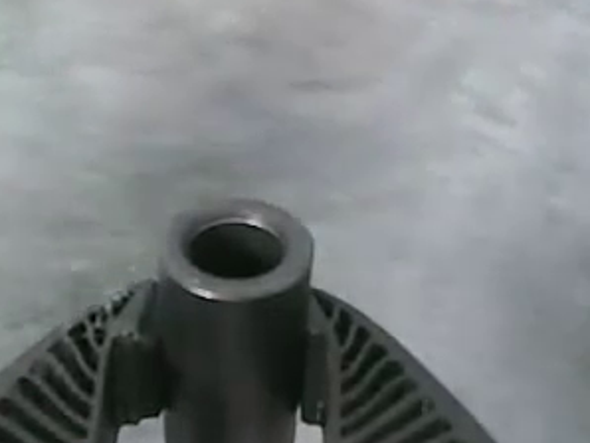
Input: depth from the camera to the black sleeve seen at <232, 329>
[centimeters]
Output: 11.3
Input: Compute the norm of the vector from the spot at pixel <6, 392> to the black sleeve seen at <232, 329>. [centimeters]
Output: 2.7
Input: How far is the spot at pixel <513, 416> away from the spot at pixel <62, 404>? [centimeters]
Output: 15.2
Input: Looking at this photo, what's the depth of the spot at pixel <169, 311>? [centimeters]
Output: 11.6
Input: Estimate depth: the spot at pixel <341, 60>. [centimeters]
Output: 27.1
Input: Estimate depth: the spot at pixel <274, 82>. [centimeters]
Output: 27.1
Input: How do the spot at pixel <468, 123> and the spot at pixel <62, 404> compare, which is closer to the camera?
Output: spot at pixel <62, 404>
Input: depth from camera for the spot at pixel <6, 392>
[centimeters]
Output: 10.3
